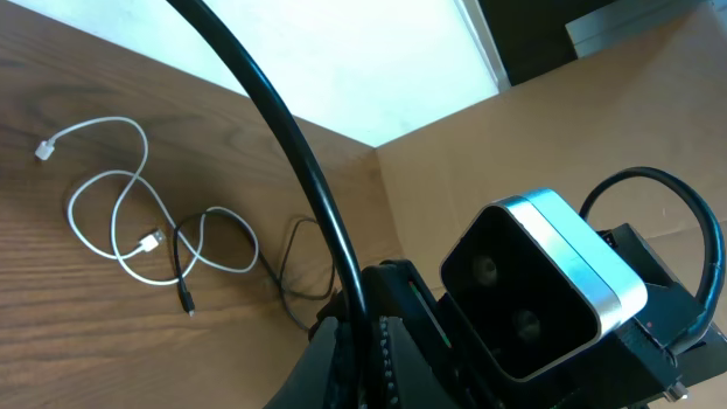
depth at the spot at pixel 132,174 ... 41.4 cm.
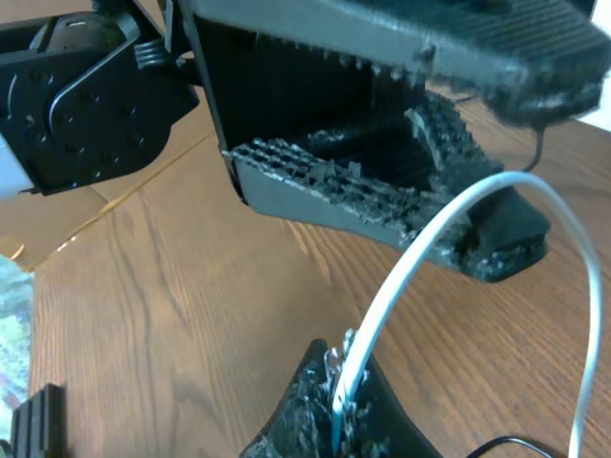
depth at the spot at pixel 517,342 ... 35.7 cm.
